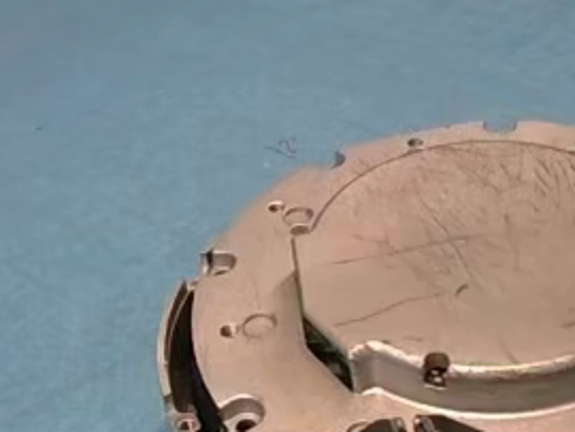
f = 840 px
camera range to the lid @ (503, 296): 0.119 metres
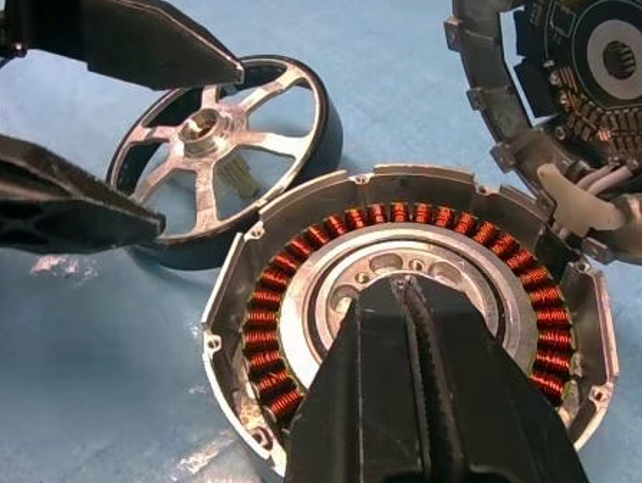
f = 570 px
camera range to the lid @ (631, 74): 0.109 metres
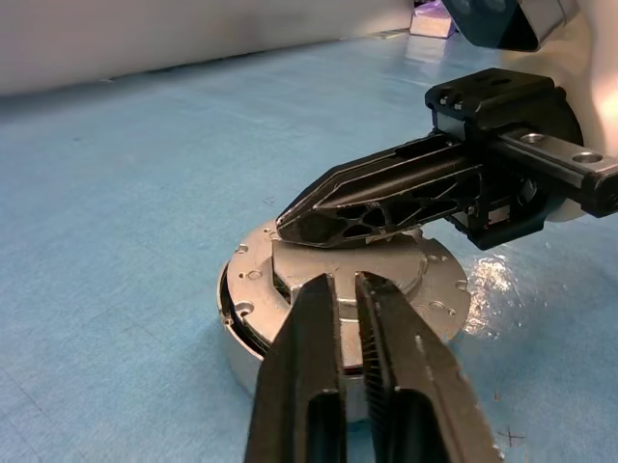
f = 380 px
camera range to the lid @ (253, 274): 0.140 metres
